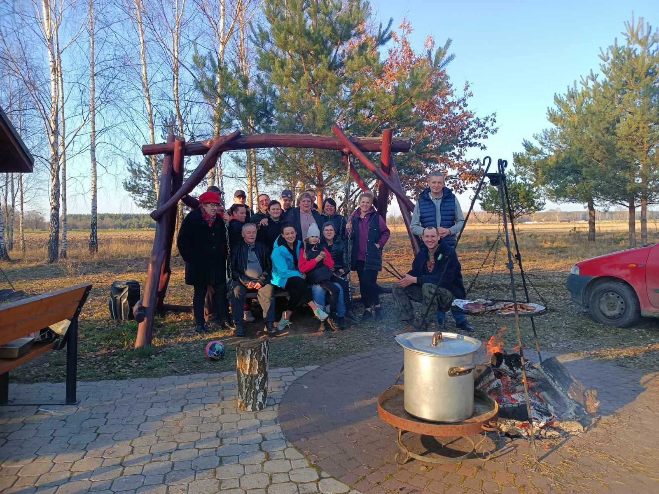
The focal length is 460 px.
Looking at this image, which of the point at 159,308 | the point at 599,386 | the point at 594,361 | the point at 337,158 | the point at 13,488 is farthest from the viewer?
the point at 337,158

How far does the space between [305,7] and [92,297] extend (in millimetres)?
9414

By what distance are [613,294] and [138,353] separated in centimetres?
692

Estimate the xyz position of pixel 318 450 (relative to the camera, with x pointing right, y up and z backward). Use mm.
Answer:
(-85, -1526, -3422)

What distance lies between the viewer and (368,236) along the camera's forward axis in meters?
7.32

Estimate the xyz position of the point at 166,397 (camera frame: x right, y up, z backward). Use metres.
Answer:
(-1.59, -1.47, -4.46)

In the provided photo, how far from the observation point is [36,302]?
3.62 meters

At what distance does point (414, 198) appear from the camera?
1834 centimetres

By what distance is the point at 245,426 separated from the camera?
383cm

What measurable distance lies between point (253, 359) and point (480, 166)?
1702 cm

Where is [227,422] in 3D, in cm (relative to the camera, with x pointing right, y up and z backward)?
(-87, -150, -390)

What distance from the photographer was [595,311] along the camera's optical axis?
720 centimetres

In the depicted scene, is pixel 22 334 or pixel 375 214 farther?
pixel 375 214

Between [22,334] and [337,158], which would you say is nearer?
[22,334]

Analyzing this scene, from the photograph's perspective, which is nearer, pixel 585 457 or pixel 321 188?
pixel 585 457

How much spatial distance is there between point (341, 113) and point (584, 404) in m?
9.90

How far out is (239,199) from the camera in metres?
7.88

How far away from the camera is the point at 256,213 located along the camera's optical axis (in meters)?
7.84

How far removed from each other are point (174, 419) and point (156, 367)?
1.60 m

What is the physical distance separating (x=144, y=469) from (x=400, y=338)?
80.0 inches

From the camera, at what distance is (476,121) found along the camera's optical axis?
19031 millimetres

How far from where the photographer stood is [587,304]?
7.28 m

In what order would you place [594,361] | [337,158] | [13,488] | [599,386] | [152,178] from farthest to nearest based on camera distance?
[152,178] > [337,158] > [594,361] > [599,386] > [13,488]
